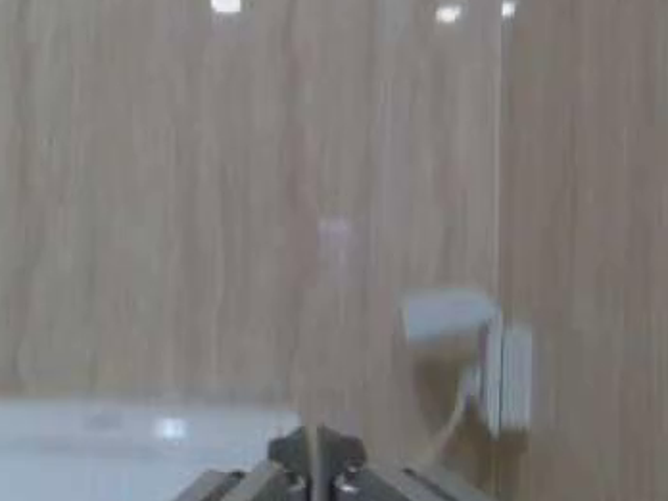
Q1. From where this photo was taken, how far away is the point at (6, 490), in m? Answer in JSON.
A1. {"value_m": 0.517}

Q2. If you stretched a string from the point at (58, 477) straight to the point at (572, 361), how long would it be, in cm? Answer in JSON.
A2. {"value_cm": 47.5}

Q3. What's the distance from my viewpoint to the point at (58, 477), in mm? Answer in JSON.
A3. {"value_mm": 523}

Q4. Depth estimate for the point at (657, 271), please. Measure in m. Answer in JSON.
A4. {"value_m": 0.450}

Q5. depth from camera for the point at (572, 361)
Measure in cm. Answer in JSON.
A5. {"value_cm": 59.8}

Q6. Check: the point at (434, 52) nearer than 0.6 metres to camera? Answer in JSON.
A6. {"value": false}

